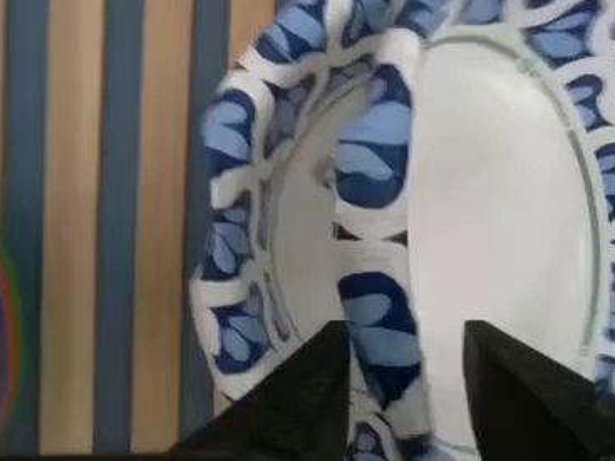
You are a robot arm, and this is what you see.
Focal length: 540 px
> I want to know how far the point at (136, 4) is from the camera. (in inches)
Approximately 7.5 inches
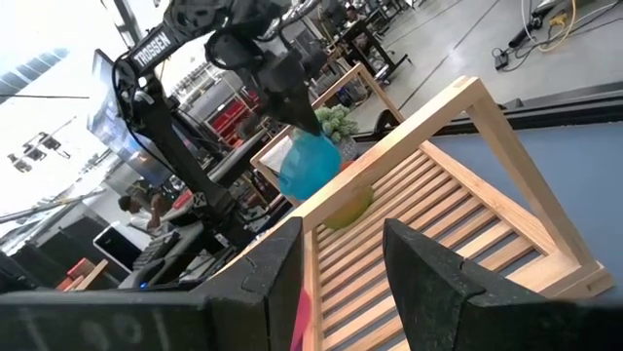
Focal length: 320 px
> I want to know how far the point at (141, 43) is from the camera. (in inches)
Approximately 19.6 inches
